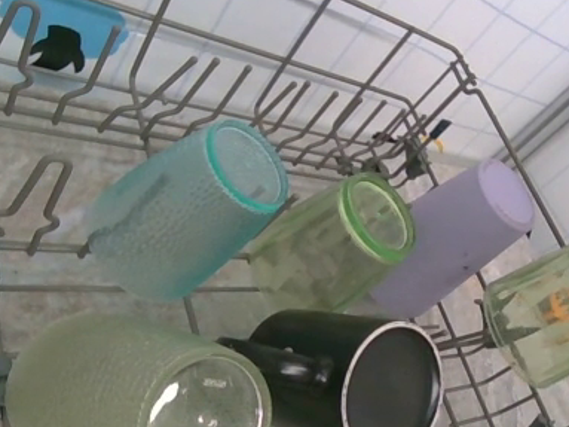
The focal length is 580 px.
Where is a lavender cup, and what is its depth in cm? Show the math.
Position in the image: (462, 232)
Opposite edges: (370, 294), (520, 180)
Apparent size = sqrt((520 - 370)^2 + (294 - 180)^2) = 188 px
Physical size: about 14.4 cm
Depth = focal length * physical size / apparent size = 580 * 14.4 / 188 = 44.4 cm
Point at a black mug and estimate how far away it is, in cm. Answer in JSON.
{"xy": [345, 380], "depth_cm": 29.3}
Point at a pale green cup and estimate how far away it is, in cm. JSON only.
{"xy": [568, 314], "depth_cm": 36.4}
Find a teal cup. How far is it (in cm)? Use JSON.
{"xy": [189, 210], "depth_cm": 29.4}
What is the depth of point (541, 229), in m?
0.872
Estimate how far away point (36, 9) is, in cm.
42.2
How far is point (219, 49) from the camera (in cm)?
52.4
